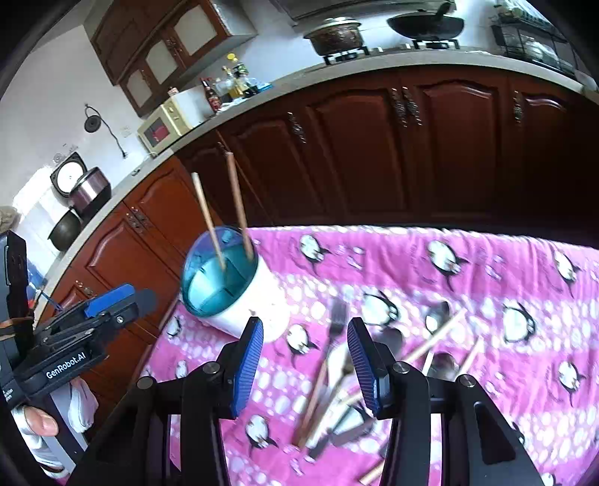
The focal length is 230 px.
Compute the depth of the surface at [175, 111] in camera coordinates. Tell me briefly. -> 40.6 inches.
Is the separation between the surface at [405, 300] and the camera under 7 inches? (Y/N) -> N.
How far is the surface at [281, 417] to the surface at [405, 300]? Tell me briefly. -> It comes to 8.4 inches.
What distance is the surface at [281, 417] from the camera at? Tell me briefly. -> Estimated at 9.4 inches.
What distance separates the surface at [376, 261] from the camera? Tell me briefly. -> The camera is 11.7 inches from the surface at [376, 261].
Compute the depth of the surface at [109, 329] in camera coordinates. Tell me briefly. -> 4.3 inches from the camera.
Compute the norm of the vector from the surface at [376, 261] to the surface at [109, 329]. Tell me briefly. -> About 11.7 inches, straight-line.
